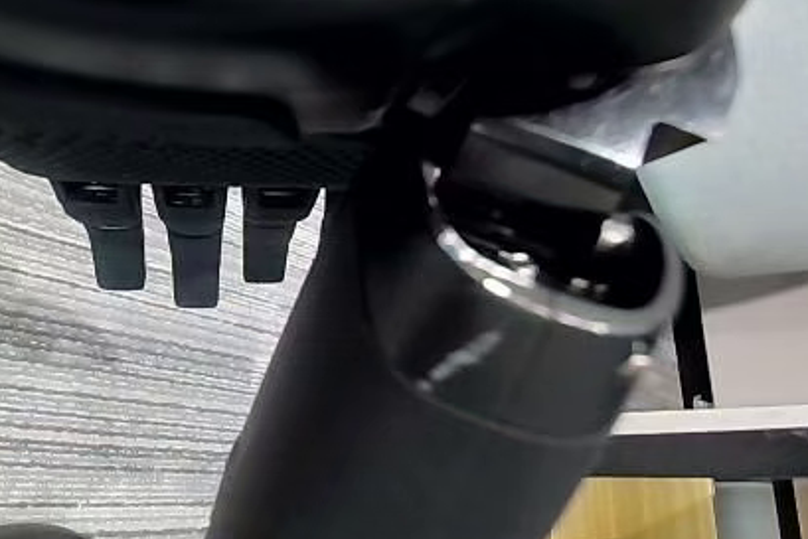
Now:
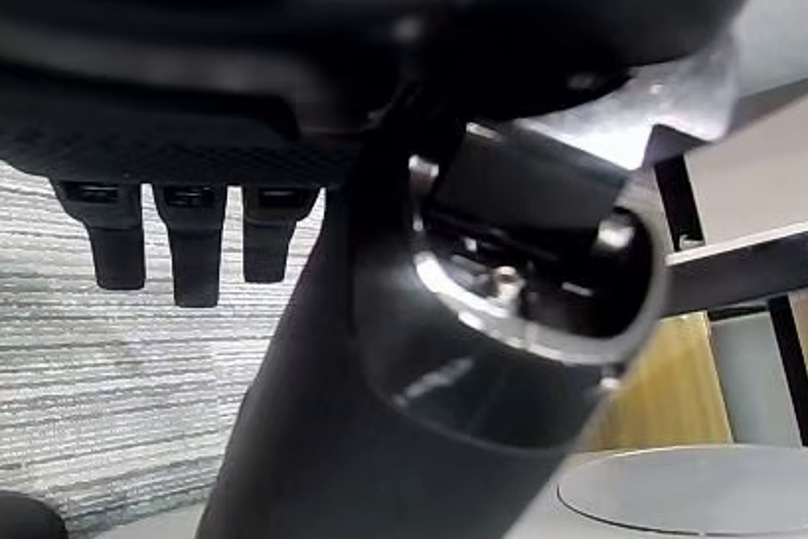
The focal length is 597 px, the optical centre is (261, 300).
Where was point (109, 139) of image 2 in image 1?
on the gripper
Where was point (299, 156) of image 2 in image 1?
on the gripper
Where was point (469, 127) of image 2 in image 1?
on the gripper
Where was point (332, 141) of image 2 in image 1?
on the gripper
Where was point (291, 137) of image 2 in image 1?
on the gripper
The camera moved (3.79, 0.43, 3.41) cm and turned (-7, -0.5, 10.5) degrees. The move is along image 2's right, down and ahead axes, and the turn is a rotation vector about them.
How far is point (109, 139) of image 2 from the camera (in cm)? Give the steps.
Match in image 1: it moves with the camera, so can't triangulate
Depth ≈ 6.5 cm
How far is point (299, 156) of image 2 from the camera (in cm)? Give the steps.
Match in image 1: it moves with the camera, so can't triangulate
Depth ≈ 7.0 cm
